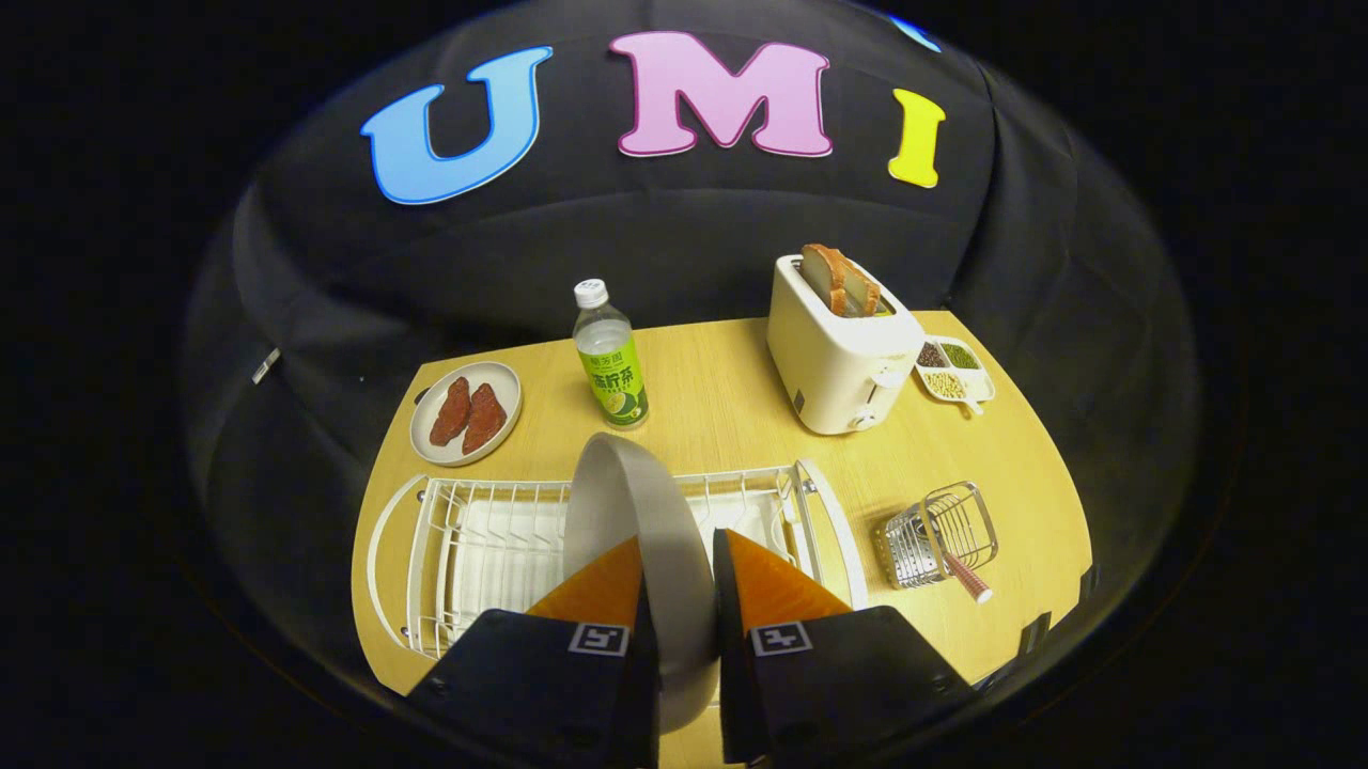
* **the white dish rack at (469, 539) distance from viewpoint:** 30.7 cm
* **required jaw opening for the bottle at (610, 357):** 5.6 cm
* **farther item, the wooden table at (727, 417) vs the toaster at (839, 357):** The wooden table
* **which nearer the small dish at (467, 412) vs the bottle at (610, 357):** The bottle
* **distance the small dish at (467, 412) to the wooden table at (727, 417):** 36.4 cm
